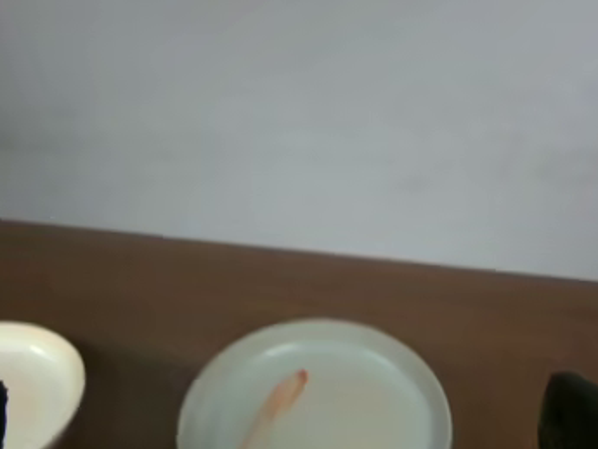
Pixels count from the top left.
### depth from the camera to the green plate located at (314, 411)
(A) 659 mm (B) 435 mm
(B)

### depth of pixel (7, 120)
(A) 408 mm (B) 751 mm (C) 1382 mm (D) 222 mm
(B)

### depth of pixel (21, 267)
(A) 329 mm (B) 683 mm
(B)

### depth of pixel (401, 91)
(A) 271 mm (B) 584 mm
(B)

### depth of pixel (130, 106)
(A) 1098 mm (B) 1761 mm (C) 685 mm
(C)

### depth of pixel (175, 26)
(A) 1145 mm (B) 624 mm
(B)

